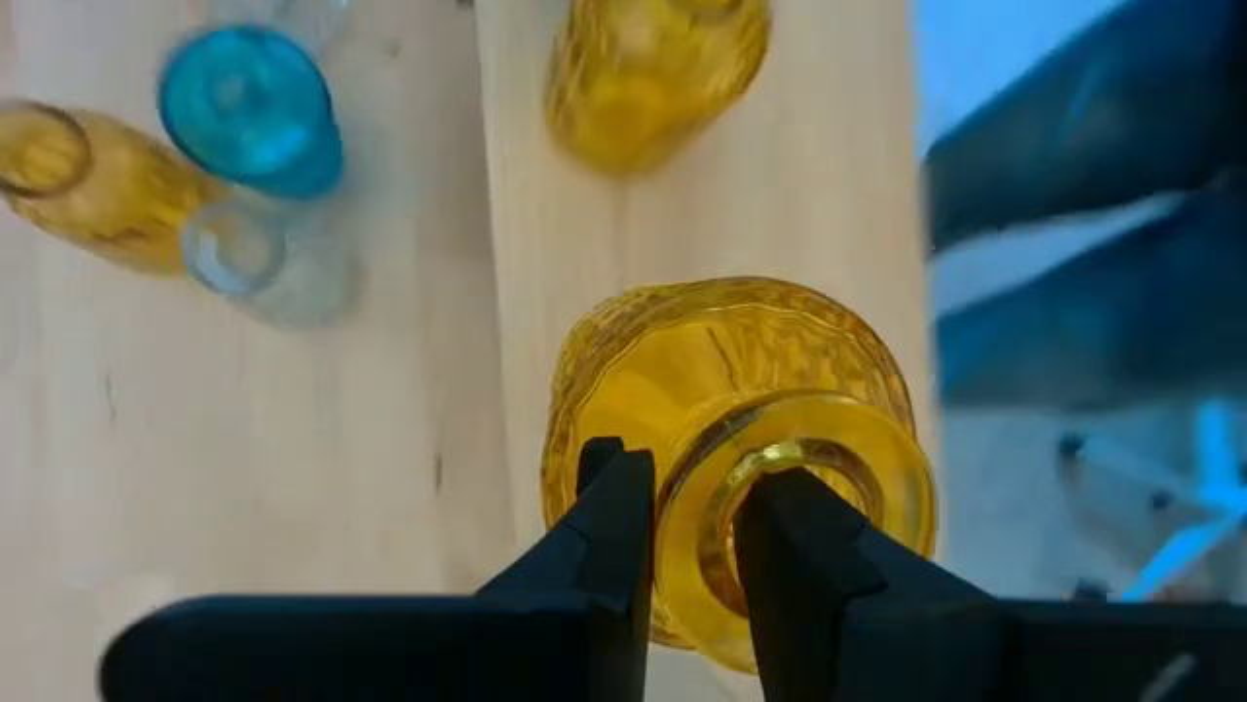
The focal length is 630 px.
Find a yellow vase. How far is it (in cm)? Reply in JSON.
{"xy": [98, 184], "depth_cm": 24.8}
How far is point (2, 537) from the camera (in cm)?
31.9
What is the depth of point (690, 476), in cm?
8.8
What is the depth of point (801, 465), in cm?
9.0
